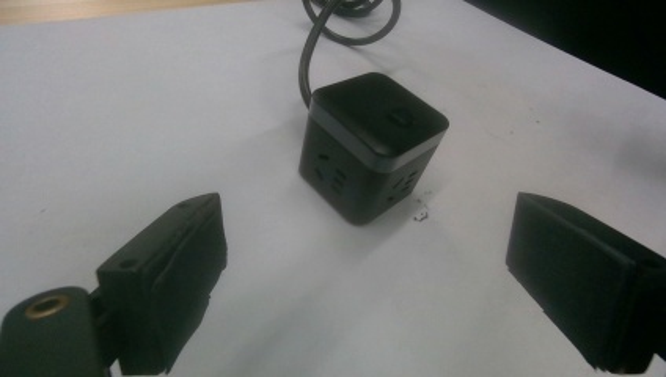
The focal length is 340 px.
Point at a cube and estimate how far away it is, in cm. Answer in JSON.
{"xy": [373, 145], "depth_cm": 16.0}
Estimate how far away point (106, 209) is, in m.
0.17
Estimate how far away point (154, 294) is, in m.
0.06
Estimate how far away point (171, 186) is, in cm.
18.9
